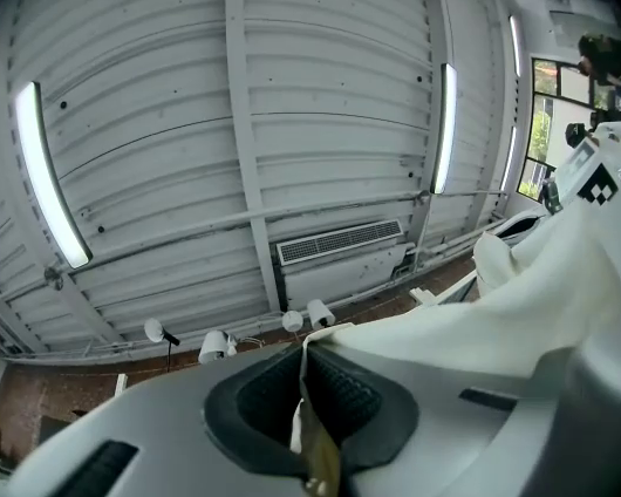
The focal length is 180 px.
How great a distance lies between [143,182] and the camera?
0.889 m

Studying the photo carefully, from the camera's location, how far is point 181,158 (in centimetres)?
94.1

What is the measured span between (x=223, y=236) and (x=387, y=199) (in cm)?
164.5

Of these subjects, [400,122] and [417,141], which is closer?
[400,122]

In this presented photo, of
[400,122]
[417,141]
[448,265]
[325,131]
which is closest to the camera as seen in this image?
[325,131]

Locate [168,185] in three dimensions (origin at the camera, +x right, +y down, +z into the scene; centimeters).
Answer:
(-97.4, -44.7, 98.0)

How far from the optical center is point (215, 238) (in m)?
1.315

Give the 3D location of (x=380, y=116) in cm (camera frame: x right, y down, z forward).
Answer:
(61.0, -114.6, 129.4)

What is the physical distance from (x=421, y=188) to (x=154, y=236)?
257.5cm

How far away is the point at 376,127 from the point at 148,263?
2.270 metres

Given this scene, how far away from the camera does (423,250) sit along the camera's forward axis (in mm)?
1926

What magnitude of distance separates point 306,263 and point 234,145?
3.385 ft

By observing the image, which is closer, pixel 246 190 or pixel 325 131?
pixel 246 190

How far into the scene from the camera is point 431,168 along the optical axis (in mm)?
1642

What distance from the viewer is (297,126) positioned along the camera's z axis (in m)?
1.130

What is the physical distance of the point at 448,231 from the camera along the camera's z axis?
2.623 meters

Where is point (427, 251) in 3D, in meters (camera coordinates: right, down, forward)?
(1.401, 0.024, 1.924)

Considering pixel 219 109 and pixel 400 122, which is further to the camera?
pixel 400 122

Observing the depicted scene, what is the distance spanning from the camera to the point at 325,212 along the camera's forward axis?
5.226 feet

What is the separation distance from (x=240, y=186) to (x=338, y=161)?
0.799 m

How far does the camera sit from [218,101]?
0.865m

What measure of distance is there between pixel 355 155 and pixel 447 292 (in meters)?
1.305

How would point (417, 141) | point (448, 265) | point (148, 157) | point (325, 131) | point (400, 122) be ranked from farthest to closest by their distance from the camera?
1. point (448, 265)
2. point (417, 141)
3. point (400, 122)
4. point (325, 131)
5. point (148, 157)
